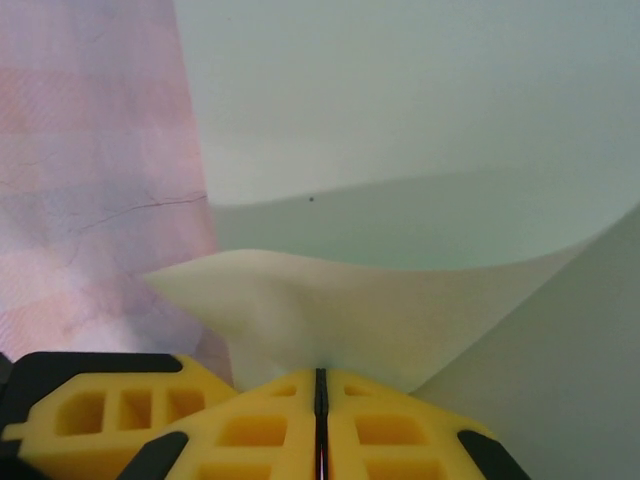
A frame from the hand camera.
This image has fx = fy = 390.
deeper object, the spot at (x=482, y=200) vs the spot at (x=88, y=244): The spot at (x=88, y=244).
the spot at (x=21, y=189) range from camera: 19.6 centimetres.
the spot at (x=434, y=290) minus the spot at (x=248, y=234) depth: -2.9 centimetres.
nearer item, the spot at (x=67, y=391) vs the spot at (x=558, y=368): The spot at (x=558, y=368).
